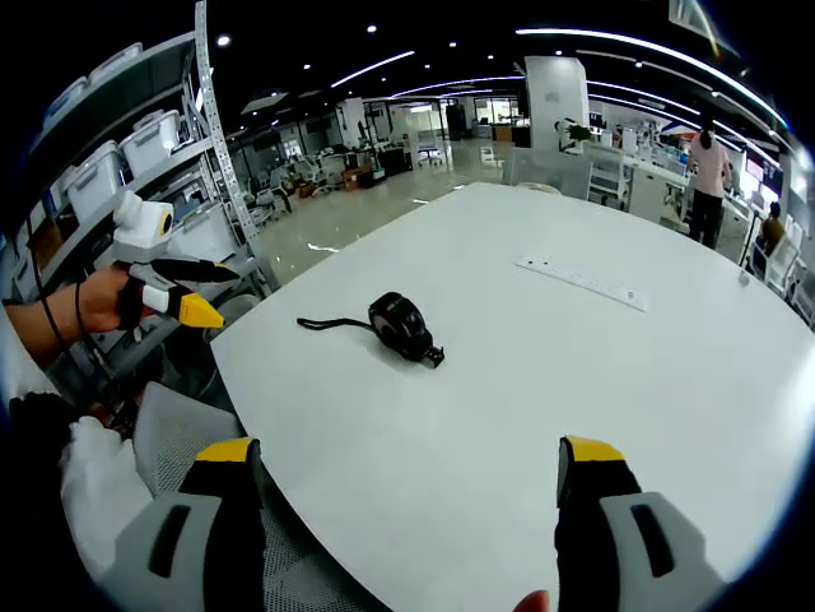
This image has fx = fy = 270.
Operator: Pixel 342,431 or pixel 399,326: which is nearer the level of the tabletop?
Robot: pixel 342,431
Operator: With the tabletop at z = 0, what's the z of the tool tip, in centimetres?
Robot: 17 cm
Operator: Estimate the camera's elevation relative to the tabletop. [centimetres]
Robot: 30 cm
